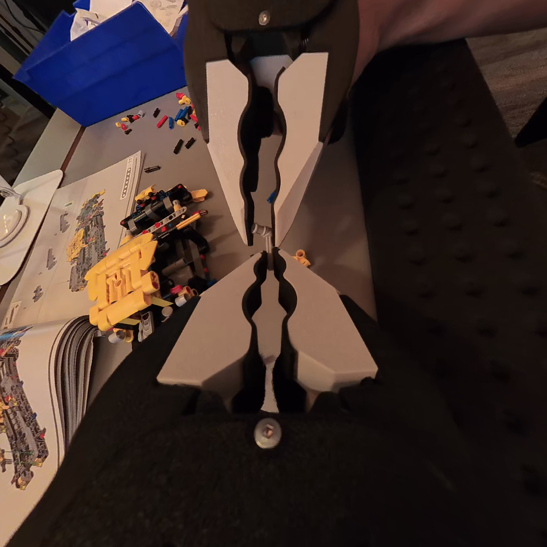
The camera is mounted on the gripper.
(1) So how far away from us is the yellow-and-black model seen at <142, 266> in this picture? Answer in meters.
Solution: 0.162 meters.
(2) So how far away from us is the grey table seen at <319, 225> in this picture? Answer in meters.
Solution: 0.202 meters.
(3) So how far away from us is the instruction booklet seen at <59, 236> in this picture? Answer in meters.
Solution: 0.339 meters.
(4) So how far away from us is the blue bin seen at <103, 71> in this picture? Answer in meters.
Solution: 0.361 meters.
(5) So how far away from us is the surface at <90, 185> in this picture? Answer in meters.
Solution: 0.363 meters.
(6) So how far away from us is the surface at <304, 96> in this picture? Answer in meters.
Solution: 0.119 meters.
